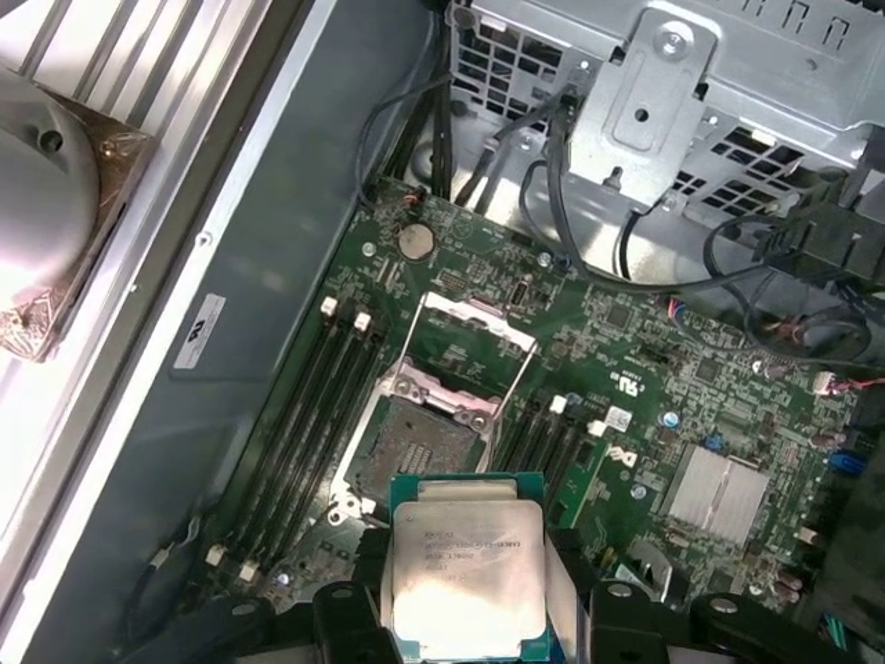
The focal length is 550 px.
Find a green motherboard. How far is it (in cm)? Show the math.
Pixel: (622, 408)
Edge pixels: (284, 368), (796, 596)
Span in pixels = sqrt((796 - 284)^2 + (596 - 368)^2) = 560 px
Physical span ≈ 30.9 cm
Depth = focal length * physical span / span in pixels = 550 * 30.9 / 560 = 30.3 cm
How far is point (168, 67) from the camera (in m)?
0.35
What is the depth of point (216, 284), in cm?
19.1
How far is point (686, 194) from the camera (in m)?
0.32
